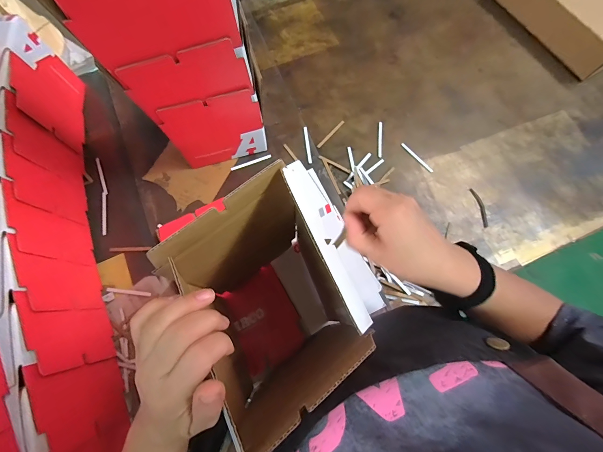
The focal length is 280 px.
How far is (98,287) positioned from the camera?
535 mm

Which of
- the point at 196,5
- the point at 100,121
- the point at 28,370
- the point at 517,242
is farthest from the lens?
the point at 100,121

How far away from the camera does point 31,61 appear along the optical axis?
1.746ft

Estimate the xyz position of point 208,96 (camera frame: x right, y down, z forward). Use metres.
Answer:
(-0.146, -0.203, 0.443)

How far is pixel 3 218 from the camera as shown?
1.338 ft

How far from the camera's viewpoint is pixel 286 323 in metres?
0.539

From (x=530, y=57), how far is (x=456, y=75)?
184mm

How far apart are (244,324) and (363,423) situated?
1.214 ft

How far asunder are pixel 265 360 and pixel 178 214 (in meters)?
0.345

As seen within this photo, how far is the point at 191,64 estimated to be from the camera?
375 mm

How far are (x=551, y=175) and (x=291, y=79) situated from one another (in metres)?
0.632

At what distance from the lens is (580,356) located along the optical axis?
24.7 centimetres

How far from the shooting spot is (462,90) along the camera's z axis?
2.307 ft

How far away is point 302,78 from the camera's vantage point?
0.701 meters

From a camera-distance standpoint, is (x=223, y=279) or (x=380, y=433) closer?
(x=380, y=433)

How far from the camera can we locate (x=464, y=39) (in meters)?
0.740

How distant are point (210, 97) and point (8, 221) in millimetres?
348

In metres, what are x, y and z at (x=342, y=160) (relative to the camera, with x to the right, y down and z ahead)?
(0.093, -0.150, 0.639)

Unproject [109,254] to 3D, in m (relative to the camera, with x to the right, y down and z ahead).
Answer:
(-0.390, 0.057, 0.573)

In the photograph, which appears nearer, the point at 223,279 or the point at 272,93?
the point at 223,279

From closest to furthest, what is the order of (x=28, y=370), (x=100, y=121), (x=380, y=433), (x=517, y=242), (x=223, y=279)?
(x=380, y=433) → (x=28, y=370) → (x=223, y=279) → (x=517, y=242) → (x=100, y=121)

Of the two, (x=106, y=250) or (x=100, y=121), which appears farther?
(x=100, y=121)

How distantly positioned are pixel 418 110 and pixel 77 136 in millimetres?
778
